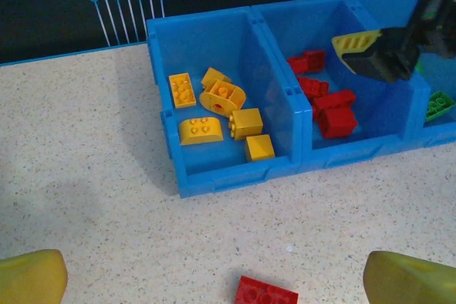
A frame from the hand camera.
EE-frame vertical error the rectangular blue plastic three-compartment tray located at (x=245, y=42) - 23 mm up.
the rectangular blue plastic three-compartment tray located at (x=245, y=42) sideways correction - 46 mm to the right.
